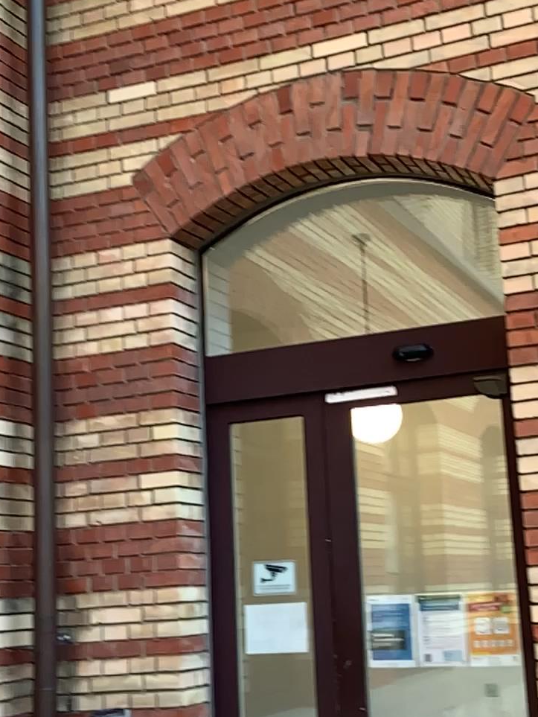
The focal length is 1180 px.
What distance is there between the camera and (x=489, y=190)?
4.82m

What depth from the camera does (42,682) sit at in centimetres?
493

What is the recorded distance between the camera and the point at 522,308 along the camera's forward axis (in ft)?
15.3

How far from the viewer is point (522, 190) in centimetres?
472

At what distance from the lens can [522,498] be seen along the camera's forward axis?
4.53m

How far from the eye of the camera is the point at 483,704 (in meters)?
4.83

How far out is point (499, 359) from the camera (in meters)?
4.70

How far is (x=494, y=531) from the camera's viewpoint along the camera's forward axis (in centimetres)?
490

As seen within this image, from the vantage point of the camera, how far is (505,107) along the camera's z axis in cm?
480

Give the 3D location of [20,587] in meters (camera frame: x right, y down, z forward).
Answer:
(-1.03, 0.95, 5.00)
